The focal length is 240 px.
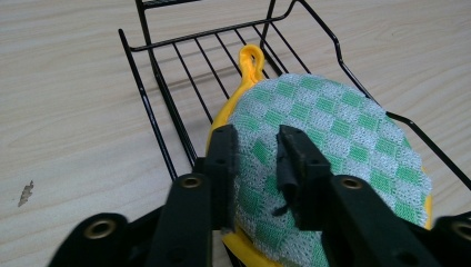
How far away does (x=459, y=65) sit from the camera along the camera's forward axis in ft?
0.874

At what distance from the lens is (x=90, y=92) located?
0.629 feet

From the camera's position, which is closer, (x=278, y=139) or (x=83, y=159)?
(x=278, y=139)

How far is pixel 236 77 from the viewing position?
218 mm

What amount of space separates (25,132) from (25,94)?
0.035 m

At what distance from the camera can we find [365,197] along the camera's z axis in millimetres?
63

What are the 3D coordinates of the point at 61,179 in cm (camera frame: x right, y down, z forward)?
(-11.4, 3.1, 15.7)

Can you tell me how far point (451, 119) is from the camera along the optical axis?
22.5 cm

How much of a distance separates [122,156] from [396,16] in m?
0.349

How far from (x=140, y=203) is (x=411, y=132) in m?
0.230

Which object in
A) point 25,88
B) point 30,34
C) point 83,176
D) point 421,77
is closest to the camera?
point 83,176

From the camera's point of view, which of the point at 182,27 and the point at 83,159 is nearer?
the point at 83,159

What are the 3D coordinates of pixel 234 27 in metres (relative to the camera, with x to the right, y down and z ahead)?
(0.000, -0.088, 0.199)

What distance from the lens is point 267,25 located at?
21.7 centimetres

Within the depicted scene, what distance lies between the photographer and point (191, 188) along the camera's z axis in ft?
0.216

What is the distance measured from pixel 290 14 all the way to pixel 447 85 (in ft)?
0.596

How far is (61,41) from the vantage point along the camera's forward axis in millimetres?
214
